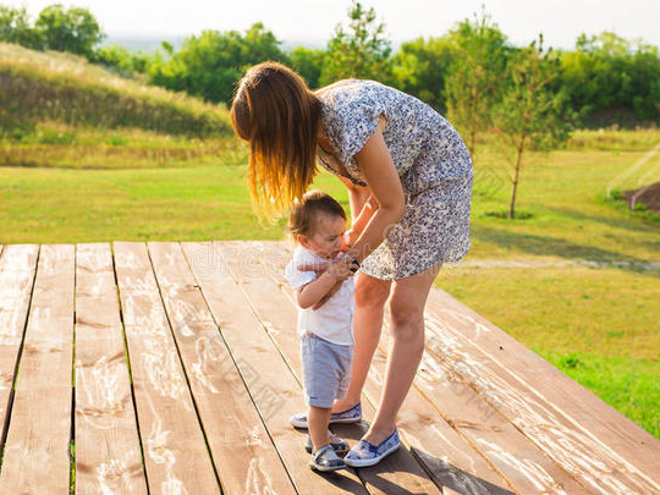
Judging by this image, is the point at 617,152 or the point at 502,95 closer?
the point at 502,95

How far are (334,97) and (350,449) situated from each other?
1.15 metres

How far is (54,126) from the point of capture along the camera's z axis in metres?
17.0

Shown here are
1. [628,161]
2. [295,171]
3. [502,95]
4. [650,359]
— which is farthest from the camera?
[628,161]

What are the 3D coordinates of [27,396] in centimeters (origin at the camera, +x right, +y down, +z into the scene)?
(-112, 55, 264)

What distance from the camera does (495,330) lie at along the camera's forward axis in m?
3.47

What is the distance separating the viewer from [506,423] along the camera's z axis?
2.54 metres

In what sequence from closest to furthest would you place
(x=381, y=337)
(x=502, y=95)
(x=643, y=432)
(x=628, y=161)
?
(x=643, y=432) < (x=381, y=337) < (x=502, y=95) < (x=628, y=161)

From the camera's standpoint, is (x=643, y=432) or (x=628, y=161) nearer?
(x=643, y=432)

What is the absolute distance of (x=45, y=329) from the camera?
335cm

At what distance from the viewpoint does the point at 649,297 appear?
7.14 metres

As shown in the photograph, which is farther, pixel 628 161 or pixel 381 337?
pixel 628 161

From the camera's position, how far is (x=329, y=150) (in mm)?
2271

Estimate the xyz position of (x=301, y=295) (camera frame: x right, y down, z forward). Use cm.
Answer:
(-9, 15, 221)

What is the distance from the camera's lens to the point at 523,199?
12.5m

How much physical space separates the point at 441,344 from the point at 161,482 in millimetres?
1579

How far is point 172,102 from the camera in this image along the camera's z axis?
20.5 meters

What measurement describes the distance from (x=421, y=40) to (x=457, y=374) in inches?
1237

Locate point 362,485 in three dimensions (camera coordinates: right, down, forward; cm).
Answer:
(10, 73, 217)

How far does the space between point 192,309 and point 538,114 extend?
834 cm

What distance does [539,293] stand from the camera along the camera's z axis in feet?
23.4

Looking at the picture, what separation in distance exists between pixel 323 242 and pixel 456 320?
1564 millimetres

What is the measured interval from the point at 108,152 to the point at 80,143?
117 cm
